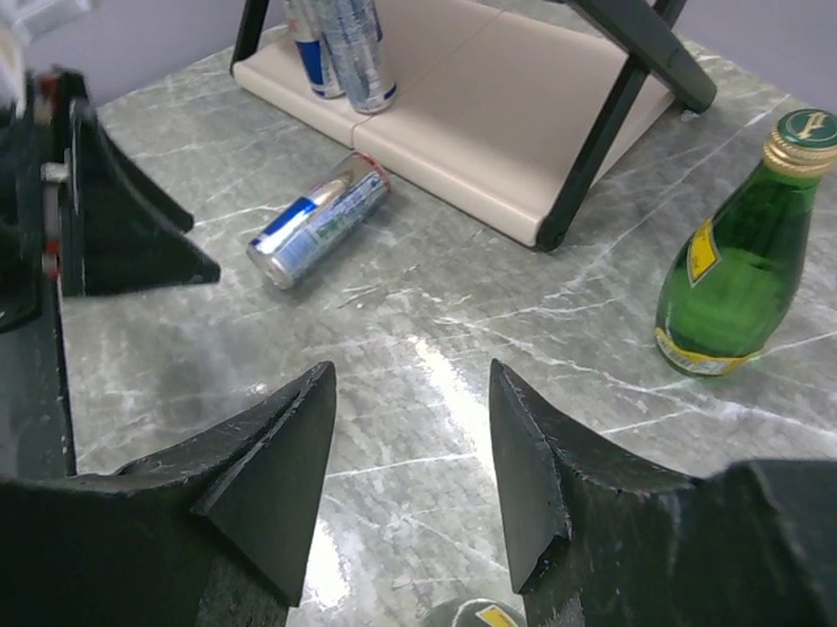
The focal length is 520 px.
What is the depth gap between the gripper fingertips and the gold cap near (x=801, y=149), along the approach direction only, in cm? Approx. 10.6 cm.
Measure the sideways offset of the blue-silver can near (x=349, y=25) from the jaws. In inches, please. For the blue-silver can near (x=349, y=25): 2.7 in to the left.
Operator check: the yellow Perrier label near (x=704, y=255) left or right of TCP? Looks like right.
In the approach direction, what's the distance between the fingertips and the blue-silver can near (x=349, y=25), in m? The blue-silver can near (x=349, y=25) is 0.405 m ahead.
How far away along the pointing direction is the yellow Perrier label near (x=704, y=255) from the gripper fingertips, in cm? 11.9 cm.
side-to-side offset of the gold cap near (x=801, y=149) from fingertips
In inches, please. About 6.2 in to the right, I think.
